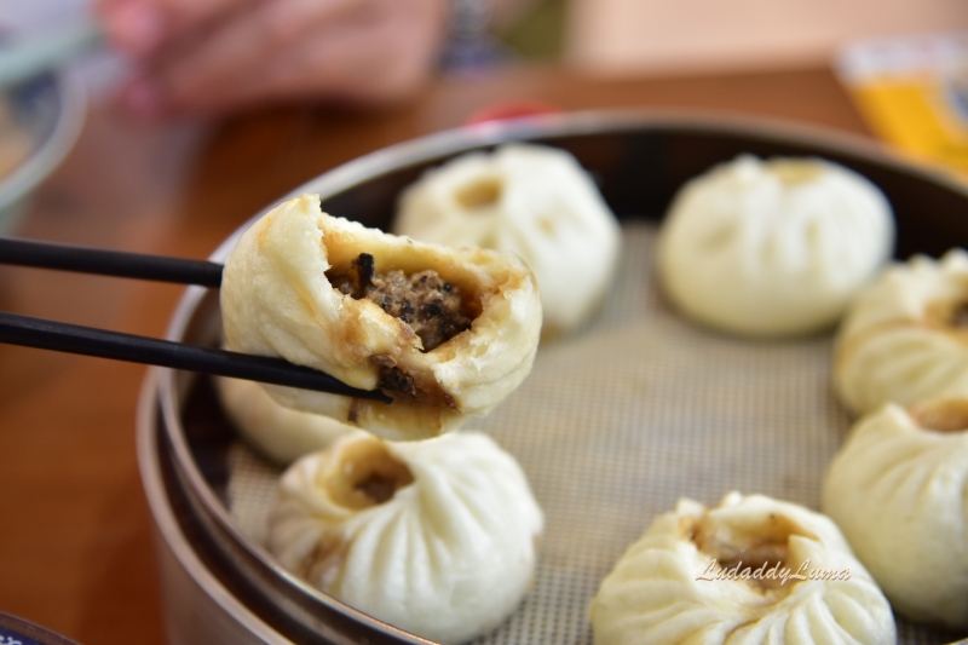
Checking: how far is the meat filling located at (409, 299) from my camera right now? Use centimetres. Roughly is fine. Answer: 24 centimetres
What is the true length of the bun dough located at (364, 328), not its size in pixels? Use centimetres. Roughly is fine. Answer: 6 centimetres
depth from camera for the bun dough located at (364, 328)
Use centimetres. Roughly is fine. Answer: 23 centimetres
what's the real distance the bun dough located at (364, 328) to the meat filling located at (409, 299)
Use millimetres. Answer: 14 millimetres
